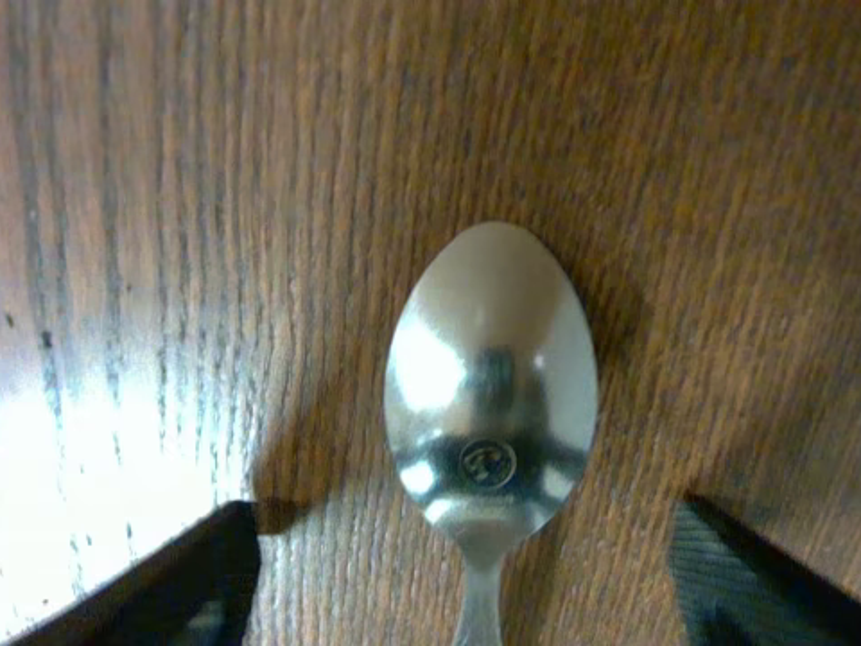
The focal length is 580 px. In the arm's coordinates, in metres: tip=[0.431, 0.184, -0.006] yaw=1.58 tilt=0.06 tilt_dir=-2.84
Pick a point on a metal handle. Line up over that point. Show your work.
Metal handle: at (487, 593)
Spot straight below the gripper: (463, 529)
Offset right in the image ≈ 0.003 m
Offset up in the image ≈ -0.001 m
Image right, in the arm's axes = (cos(yaw), sin(yaw)) = (cos(1.58), sin(1.58)) = (-0.009, 1.000)
Image up, in the arm's axes = (-sin(yaw), cos(yaw)) = (-1.000, -0.009)
Move = offset right · image right + offset up · image up = 0.003 · (-0.009, 1.000) + (-0.001) · (-1.000, -0.009) = (0.001, 0.003) m
New position = tip + move = (0.431, 0.184) + (0.001, 0.003) = (0.432, 0.187) m
Distance to move = √(0.001² + 0.003²) = 0.003 m
Lined up before moving (within 0.02 m)? 0.003 < 0.02, so yes
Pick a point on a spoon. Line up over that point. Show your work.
Spoon: at (490, 375)
Spot straight below the gripper: (463, 529)
Offset right in the image ≈ 0.003 m
Offset up in the image ≈ 0.033 m
Image right, in the arm's axes = (cos(yaw), sin(yaw)) = (cos(1.58), sin(1.58)) = (-0.009, 1.000)
Image up, in the arm's axes = (-sin(yaw), cos(yaw)) = (-1.000, -0.009)
Move = offset right · image right + offset up · image up = 0.003 · (-0.009, 1.000) + 0.033 · (-1.000, -0.009) = (-0.033, 0.003) m
New position = tip + move = (0.431, 0.184) + (-0.033, 0.003) = (0.398, 0.187) m
Distance to move = √((-0.033)² + 0.003²) = 0.033 m
Lined up before moving (within 0.02 m)? 0.033 ≥ 0.02, so no
